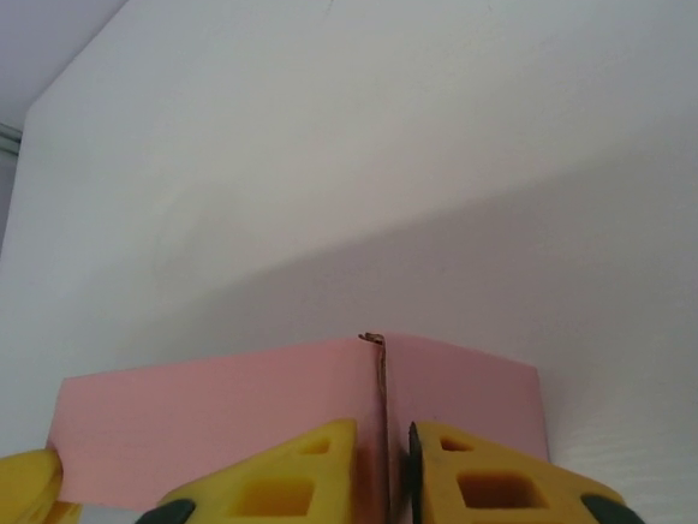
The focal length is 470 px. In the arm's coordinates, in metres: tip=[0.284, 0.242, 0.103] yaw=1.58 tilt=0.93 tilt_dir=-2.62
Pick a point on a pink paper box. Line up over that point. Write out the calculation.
Pink paper box: pixel (218, 416)
Going straight down, the gripper lands at: (391, 448)
Error right in the image ≈ -0.044 m
Error up in the image ≈ 0.006 m
Image right, in the arm's axes = (cos(yaw), sin(yaw)) = (cos(1.58), sin(1.58)) = (-0.009, 1.000)
Image up, in the arm's axes = (-sin(yaw), cos(yaw)) = (-1.000, -0.009)
Move = error right × image right + error up × image up = -0.044 × (-0.009, 1.000) + 0.006 × (-1.000, -0.009) = (-0.006, -0.044) m
Goal = tip + move = (0.284, 0.242) + (-0.006, -0.044) = (0.278, 0.198) m
Distance to move = √((-0.006)² + (-0.044)²) = 0.044 m
Lined up before the move (within 0.02 m)? 0.044 ≥ 0.02, so no
